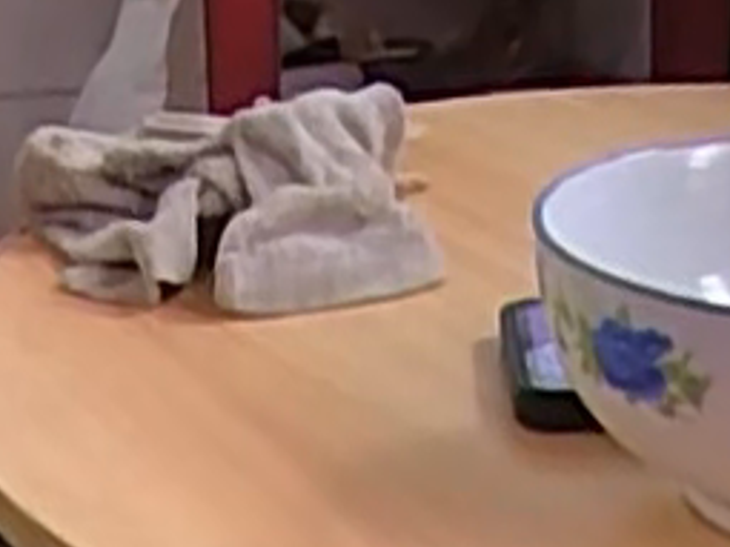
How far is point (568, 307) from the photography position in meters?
0.40

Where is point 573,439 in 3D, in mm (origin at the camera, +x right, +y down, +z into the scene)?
(56, 45, 479)

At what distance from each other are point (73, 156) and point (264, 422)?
0.709ft

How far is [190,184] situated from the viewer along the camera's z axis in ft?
1.98

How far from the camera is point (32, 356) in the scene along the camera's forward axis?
548 millimetres

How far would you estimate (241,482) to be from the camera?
44.7 cm

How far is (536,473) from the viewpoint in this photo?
18.31 inches

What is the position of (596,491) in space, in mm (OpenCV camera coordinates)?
(60, 56, 463)

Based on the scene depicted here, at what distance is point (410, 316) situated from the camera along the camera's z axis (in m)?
0.58

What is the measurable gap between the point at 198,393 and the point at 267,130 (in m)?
0.14

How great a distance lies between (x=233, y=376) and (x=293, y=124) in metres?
0.12

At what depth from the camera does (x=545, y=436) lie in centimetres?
48.2

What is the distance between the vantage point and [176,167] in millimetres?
642

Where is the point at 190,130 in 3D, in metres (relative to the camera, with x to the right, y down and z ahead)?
(-0.066, -0.054, 0.666)

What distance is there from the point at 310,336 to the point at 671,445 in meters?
0.19

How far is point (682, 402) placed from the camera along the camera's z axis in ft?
1.24
